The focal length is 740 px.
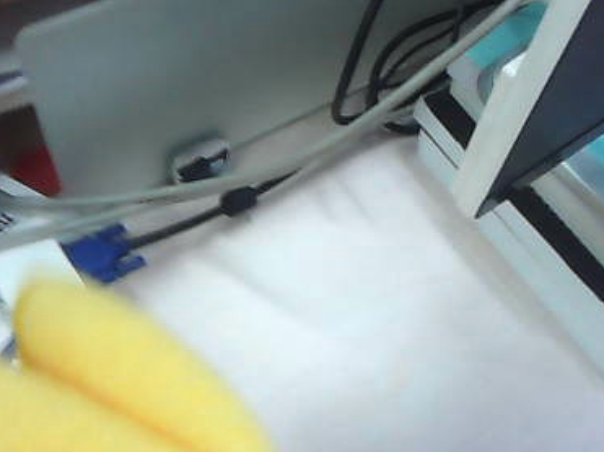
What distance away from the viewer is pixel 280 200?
0.50 meters

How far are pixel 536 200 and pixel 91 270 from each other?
0.893ft

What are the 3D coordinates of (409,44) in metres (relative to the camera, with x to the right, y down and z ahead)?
(0.077, -0.130, 0.523)

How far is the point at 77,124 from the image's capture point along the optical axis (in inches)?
16.03

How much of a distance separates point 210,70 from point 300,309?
155 mm

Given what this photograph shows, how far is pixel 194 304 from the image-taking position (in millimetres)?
456

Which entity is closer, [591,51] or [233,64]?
[591,51]

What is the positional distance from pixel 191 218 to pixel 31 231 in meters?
0.09

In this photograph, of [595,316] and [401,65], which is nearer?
[595,316]

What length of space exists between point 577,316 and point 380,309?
0.403ft

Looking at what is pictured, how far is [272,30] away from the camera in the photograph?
43.5 centimetres

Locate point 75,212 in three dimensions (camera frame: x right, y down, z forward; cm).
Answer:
(-13.3, -0.8, 44.3)

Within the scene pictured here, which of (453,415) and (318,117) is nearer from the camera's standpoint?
(453,415)

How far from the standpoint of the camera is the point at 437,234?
1.635 feet

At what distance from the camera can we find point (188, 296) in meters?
0.46

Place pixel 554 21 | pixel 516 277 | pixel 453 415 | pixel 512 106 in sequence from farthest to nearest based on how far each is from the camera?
pixel 516 277
pixel 453 415
pixel 512 106
pixel 554 21

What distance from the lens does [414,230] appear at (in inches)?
19.64

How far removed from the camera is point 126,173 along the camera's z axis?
46.5 centimetres

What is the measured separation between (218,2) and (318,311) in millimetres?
193

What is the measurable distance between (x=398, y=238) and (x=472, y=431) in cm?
13.4

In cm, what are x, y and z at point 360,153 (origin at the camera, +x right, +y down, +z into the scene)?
(4.2, -5.2, 52.7)

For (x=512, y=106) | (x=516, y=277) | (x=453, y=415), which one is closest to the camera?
(x=512, y=106)

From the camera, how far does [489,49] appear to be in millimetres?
460
